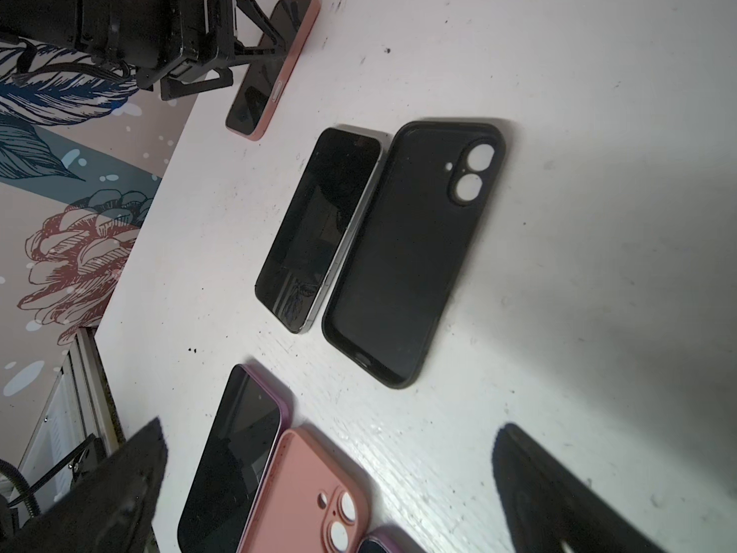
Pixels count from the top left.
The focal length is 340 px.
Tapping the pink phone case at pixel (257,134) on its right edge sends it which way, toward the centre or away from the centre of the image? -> away from the centre
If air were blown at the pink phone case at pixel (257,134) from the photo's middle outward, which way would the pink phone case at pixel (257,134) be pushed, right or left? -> left
